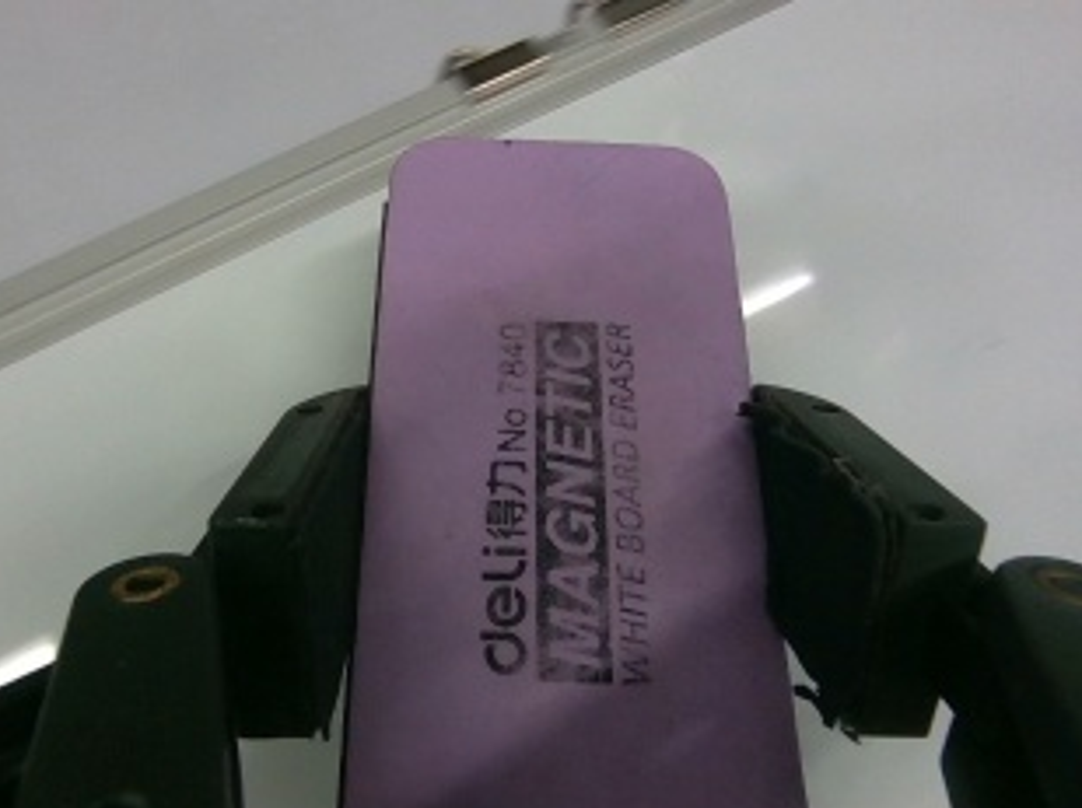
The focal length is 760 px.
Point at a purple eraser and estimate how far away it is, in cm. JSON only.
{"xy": [572, 690], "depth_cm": 7.6}
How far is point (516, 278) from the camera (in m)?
0.095
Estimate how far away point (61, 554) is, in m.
0.125
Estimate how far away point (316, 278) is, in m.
0.142
